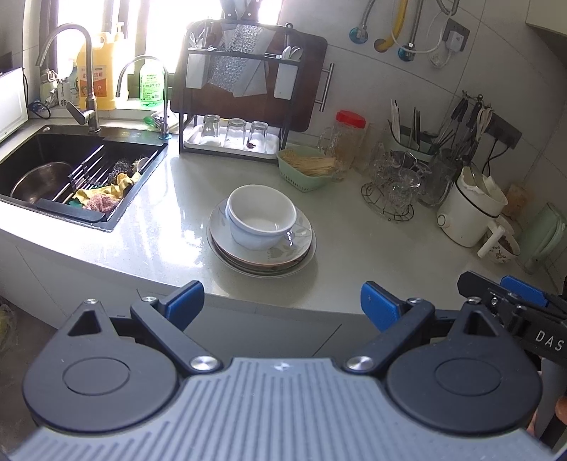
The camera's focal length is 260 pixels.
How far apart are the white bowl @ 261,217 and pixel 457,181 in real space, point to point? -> 22.7 inches.
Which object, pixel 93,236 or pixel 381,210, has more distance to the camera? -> Pixel 381,210.
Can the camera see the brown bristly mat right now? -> No.
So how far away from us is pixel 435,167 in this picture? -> 28.1 inches.
